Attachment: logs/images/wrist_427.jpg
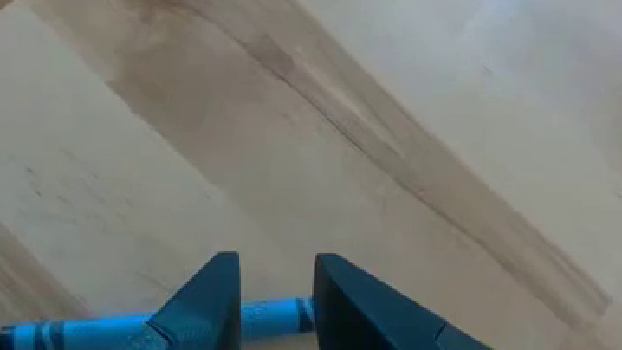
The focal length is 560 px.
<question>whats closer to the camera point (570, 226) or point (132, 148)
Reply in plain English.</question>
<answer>The nearer one is point (132, 148).</answer>
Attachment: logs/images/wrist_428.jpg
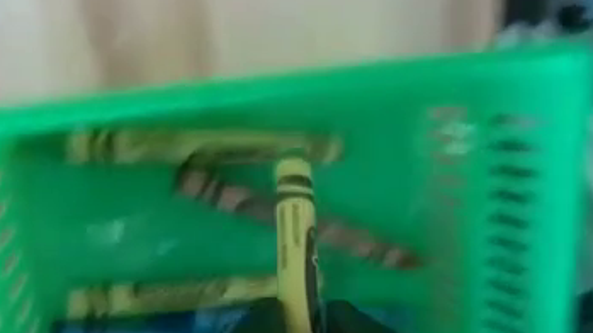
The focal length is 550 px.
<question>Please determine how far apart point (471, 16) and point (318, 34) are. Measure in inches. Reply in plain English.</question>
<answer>About 2.2 in, straight-line.</answer>
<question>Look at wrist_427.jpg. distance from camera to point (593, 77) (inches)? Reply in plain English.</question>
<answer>About 7.5 in.</answer>
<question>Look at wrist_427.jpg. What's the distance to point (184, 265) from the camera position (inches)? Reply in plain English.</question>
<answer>5.5 in.</answer>
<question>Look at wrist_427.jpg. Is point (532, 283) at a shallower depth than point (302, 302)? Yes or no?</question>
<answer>No</answer>
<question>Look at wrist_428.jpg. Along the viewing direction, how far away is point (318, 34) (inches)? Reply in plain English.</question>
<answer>Looks like 7.0 in.</answer>
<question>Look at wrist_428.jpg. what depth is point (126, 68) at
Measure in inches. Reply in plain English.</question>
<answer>Estimated at 6.2 in.</answer>
